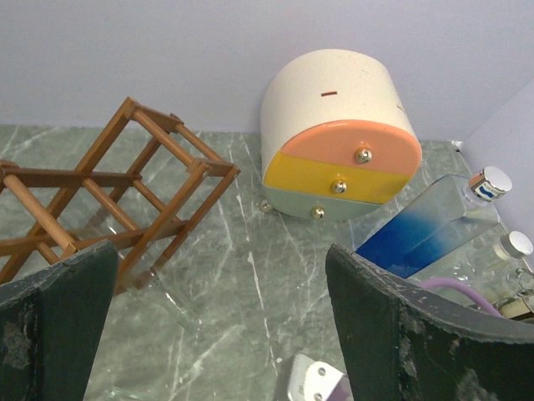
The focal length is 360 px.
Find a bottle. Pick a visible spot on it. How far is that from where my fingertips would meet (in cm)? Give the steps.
Where the fingertips would meet: pixel (220, 245), depth ≈ 14.9 cm
Bottle: pixel (450, 213), depth ≈ 40.3 cm
Forward = object depth - fingertip depth = 40.3 - 14.9 = 25.4 cm
Right of the fingertips ≈ 25.0 cm
Down from the fingertips ≈ -0.5 cm
Straight-line distance = √(forward² + right² + down²) = √(25.4² + 25.0² + (-0.5)²) = 35.6 cm
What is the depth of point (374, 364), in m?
0.098
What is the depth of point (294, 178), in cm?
55.5
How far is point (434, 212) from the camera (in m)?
0.428
